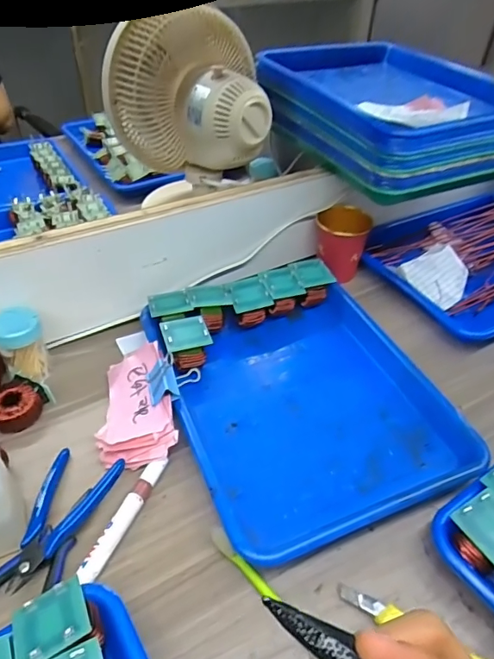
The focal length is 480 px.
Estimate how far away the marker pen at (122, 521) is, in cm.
39.5
